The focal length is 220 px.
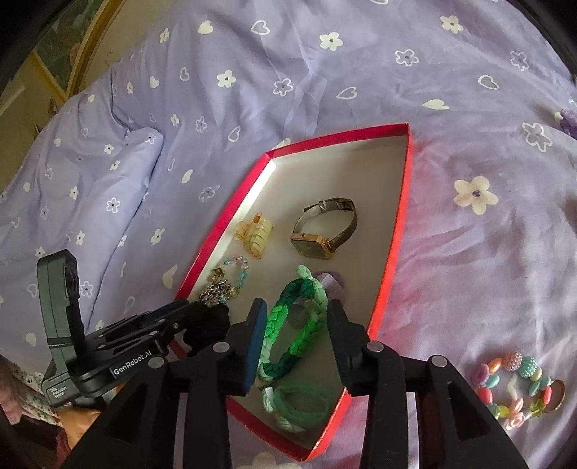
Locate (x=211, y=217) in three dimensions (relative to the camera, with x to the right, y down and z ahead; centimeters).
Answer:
(-12.1, -4.5, 31.0)

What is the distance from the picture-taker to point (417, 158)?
0.185 m

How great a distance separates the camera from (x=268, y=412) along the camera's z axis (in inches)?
4.43

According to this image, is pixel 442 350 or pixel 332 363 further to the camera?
pixel 332 363

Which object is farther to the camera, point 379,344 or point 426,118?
point 426,118

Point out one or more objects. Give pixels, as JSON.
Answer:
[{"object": "matching lavender pillow", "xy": [90, 188]}]

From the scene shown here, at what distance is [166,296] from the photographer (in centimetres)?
26.8

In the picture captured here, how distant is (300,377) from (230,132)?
0.461 m

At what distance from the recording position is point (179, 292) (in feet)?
0.761

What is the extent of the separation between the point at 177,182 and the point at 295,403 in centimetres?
50.7

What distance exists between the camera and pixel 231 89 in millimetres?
382

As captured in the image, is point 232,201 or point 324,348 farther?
point 232,201

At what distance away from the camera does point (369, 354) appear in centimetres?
7.3

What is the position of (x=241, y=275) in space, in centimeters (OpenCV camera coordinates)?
(-5.3, 2.8, 22.3)

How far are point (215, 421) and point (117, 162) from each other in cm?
75.6

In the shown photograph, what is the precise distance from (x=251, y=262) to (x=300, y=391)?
14.1 cm

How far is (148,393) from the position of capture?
0.050 metres

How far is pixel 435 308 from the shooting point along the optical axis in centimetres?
11.7
